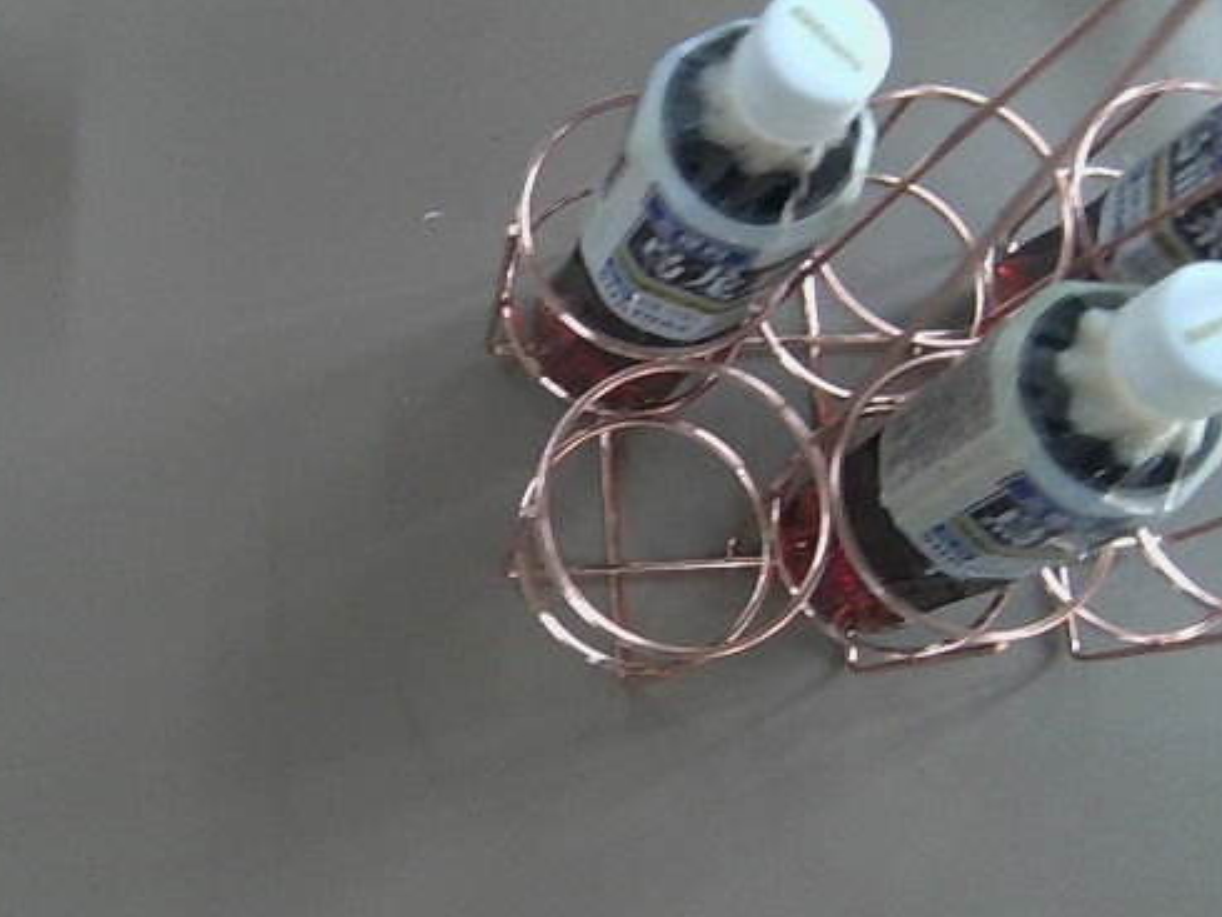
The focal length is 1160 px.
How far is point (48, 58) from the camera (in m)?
0.47
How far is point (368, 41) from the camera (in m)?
0.48
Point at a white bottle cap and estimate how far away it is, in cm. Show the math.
Pixel: (810, 66)
Endpoints: (757, 23), (865, 103)
Span in pixels = sqrt((865 - 757)^2 + (103 - 23)^2) = 134 px
Physical span: about 3.0 cm
Depth = focal length * physical span / span in pixels = 1160 * 3.0 / 134 = 26.0 cm
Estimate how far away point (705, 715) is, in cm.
43.6
